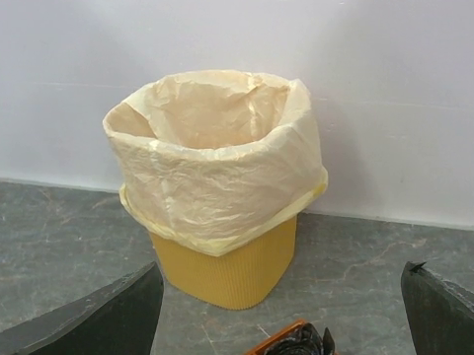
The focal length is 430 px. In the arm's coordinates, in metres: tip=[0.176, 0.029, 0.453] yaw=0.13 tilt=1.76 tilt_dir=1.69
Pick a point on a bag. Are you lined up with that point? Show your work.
Bag: pixel (213, 159)
Spot straight below the gripper: below the picture
Offset right in the picture ≈ -0.083 m
Offset up in the picture ≈ 0.312 m
Picture right, in the arm's axes = (cos(yaw), sin(yaw)) = (cos(0.13), sin(0.13)) = (0.992, 0.130)
Picture up, in the arm's axes = (-sin(yaw), cos(yaw)) = (-0.130, 0.992)
Move = offset right × picture right + offset up × picture up = -0.083 × (0.992, 0.130) + 0.312 × (-0.130, 0.992) = (-0.123, 0.299) m
Target = tip + move = (0.176, 0.029) + (-0.123, 0.299) = (0.053, 0.328) m
Length of the move = √((-0.123)² + 0.299²) = 0.323 m
Lined up (within 0.02 m)? 0.323 ≥ 0.02, so no
